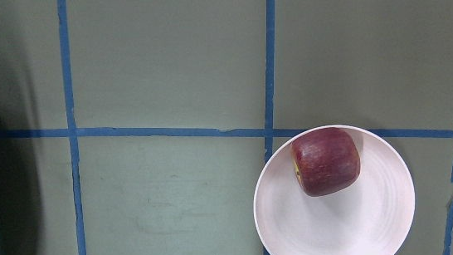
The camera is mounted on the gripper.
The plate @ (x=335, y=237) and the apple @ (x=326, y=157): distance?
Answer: Roughly 141 mm in a straight line.
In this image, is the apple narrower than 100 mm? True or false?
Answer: True
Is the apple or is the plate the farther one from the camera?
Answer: The plate is more distant.
